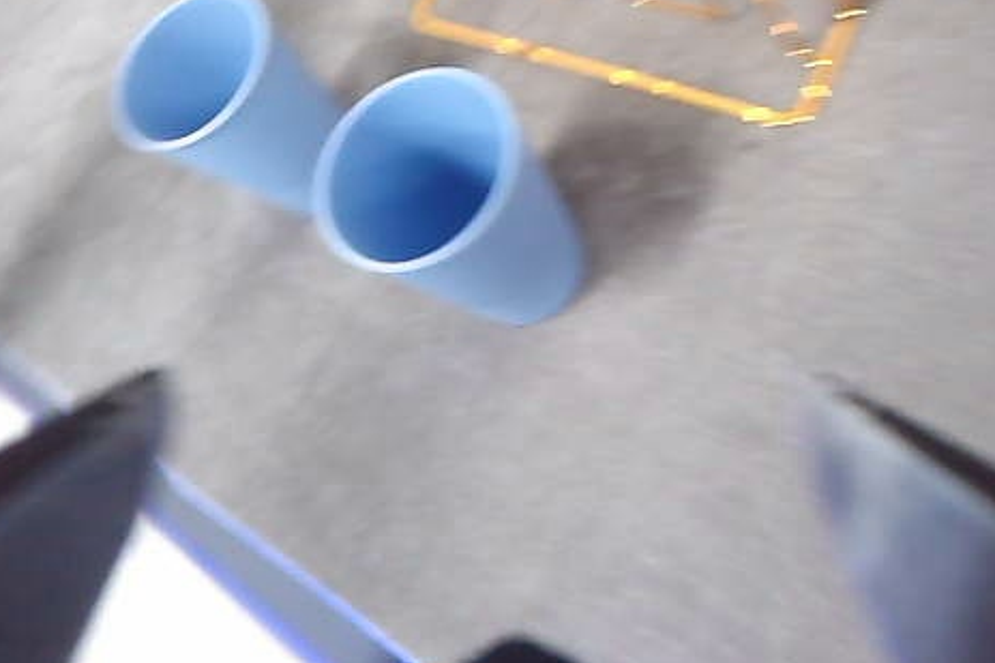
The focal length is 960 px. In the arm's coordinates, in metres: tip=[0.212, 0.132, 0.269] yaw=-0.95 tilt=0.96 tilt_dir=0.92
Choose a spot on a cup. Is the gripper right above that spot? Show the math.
Cup: at (434, 194)
Spot straight below the gripper: (781, 623)
Error right in the image ≈ -0.117 m
Error up in the image ≈ 0.171 m
Image right, in the arm's axes = (cos(yaw), sin(yaw)) = (cos(-0.95), sin(-0.95)) = (0.582, -0.813)
Image up, in the arm's axes = (-sin(yaw), cos(yaw)) = (0.813, 0.582)
Move = error right × image right + error up × image up = -0.117 × (0.582, -0.813) + 0.171 × (0.813, 0.582) = (0.071, 0.195) m
New position = tip + move = (0.212, 0.132) + (0.071, 0.195) = (0.283, 0.327) m
Distance to move = √(0.071² + 0.195²) = 0.208 m
Lined up (within 0.02 m)? 0.208 ≥ 0.02, so no
